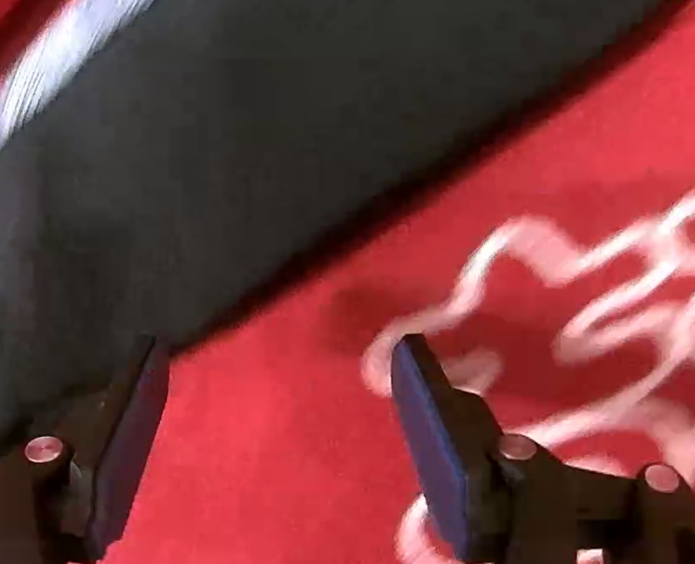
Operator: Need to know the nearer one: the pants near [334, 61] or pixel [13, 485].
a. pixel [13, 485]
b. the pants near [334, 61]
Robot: a
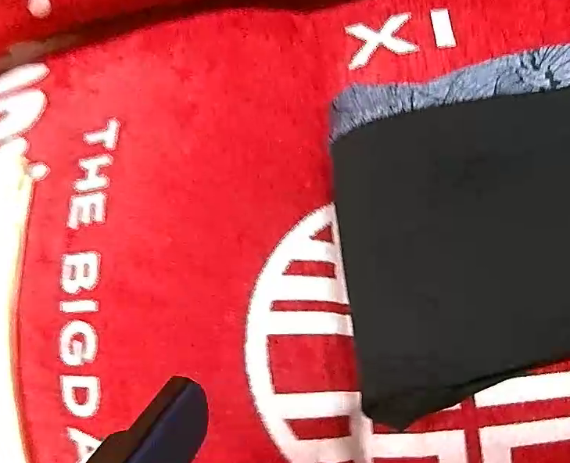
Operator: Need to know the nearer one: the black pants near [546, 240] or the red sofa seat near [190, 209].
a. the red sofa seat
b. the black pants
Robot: b
